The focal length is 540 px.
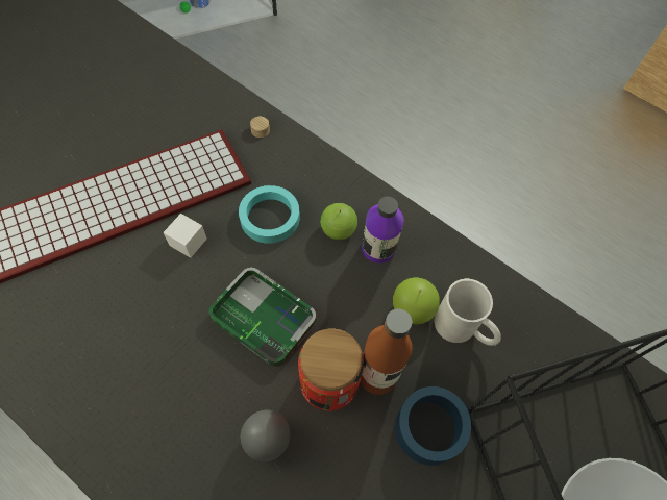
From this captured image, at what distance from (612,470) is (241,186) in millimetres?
729

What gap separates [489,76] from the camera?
196.5 cm

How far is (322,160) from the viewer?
100.3 cm

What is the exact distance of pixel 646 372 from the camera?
0.829 metres

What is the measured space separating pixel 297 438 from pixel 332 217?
34.4cm

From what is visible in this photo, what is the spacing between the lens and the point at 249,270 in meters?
0.868

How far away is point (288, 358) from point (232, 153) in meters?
0.393

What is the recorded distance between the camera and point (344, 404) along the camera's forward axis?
775mm

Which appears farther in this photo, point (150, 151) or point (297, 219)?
point (150, 151)

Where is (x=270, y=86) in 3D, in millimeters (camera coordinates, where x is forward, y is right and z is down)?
(1901, -220, -571)

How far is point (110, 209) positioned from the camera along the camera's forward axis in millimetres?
924

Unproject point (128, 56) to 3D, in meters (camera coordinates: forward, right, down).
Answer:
(1.110, -0.412, -0.390)

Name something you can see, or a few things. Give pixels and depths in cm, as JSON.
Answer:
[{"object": "mug", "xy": [469, 307], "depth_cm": 86.0}, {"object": "keyboard", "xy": [105, 206], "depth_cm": 92.6}, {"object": "cylinder", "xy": [260, 126], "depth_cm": 100.8}, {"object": "bottle", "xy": [387, 353], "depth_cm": 66.1}]

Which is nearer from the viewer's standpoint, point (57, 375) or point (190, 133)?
point (57, 375)

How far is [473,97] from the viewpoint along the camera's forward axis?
1.913 m

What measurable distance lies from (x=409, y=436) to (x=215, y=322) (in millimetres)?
337

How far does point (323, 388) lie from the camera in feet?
2.245

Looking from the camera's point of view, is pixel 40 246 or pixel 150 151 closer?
pixel 40 246
